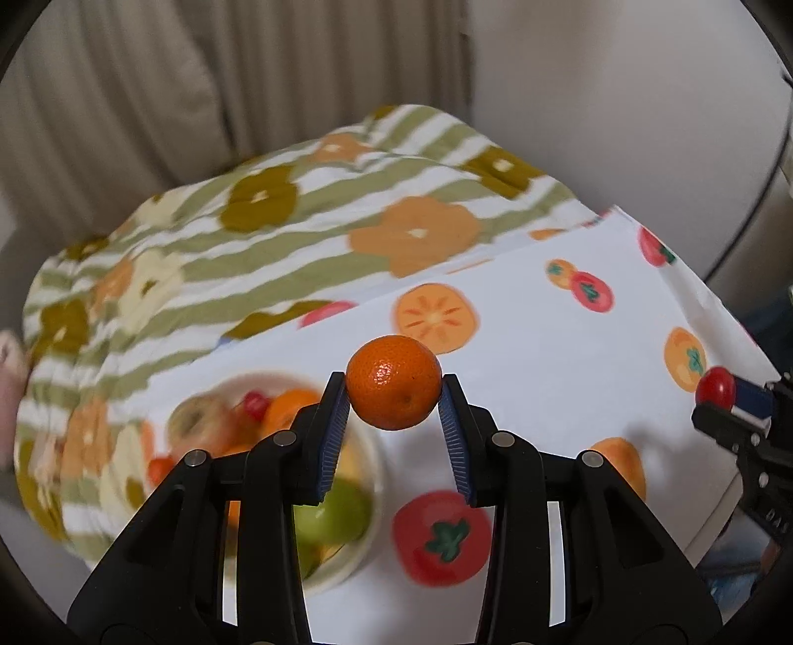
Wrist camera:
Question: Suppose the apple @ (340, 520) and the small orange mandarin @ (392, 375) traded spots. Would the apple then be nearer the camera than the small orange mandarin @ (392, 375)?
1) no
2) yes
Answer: 2

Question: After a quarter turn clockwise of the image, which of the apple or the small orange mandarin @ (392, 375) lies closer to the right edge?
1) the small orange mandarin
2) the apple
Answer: 1

